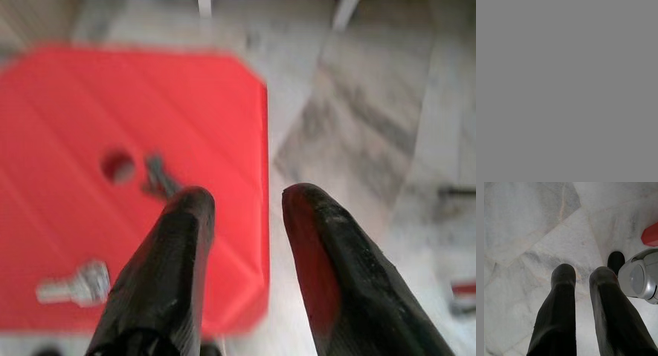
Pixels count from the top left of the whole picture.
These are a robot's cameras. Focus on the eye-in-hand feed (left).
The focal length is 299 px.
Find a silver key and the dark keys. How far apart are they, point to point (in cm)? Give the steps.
Silver key: pixel (75, 285), depth ≈ 22.3 cm
Dark keys: pixel (157, 174), depth ≈ 26.2 cm
Gap across the image ≈ 9.8 cm
Depth gap = 26.2 − 22.3 = 3.9 cm
Straight-line distance = √(gap across the image² + depth gap²) = √(9.8² + 3.9²) = 10.5 cm
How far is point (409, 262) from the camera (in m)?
0.696
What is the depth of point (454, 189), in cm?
72.4
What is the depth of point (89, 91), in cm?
29.1
